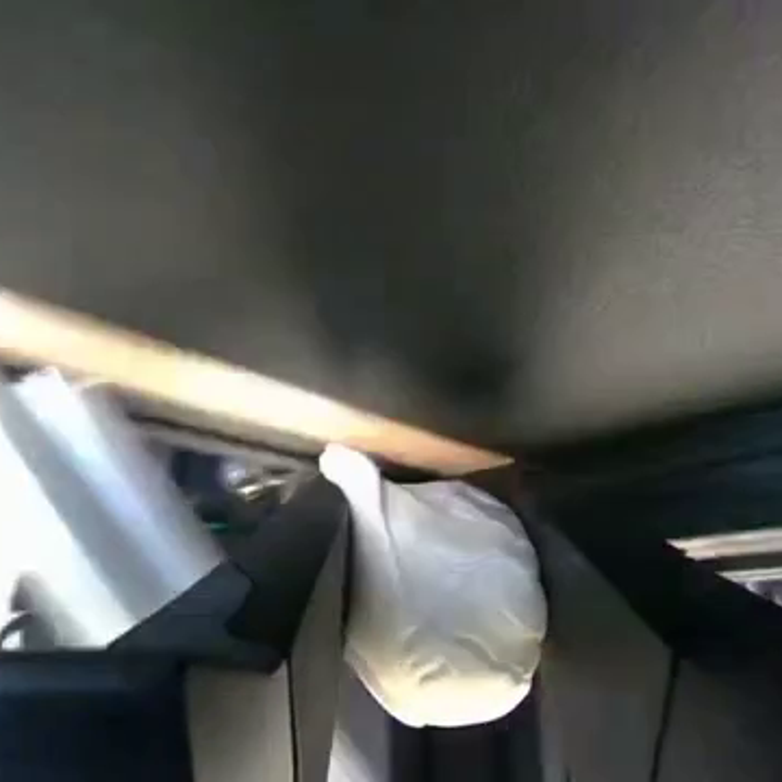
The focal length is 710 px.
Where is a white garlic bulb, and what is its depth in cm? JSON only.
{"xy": [439, 598], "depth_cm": 9.3}
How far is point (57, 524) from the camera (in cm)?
9.3
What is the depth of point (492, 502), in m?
0.103
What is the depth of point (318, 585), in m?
0.071
